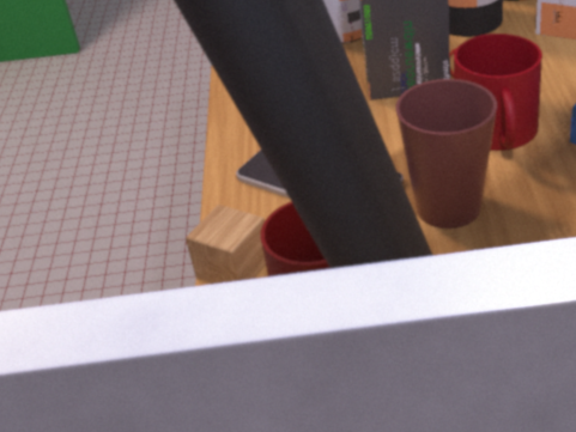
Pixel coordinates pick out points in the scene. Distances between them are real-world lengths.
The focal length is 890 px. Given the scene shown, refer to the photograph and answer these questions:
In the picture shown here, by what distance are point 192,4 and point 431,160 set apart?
0.467 metres

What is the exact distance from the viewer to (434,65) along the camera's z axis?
3.144ft

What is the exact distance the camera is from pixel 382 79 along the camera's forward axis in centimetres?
96.9

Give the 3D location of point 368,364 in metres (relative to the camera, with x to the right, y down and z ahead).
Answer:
(0.019, 0.035, 0.209)

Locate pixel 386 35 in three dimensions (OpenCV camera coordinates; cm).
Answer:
(10.4, -19.2, 93.4)

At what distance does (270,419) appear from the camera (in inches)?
8.65

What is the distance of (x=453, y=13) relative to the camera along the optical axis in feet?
3.466

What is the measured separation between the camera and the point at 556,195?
820 millimetres

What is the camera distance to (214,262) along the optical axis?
76.9 cm

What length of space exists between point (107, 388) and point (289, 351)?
43 millimetres

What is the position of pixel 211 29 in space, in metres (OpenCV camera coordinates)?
(-0.027, -0.066, 0.316)

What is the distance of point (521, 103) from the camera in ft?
2.793

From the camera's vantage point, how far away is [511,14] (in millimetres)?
1099

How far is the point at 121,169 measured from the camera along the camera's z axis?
221.2 cm
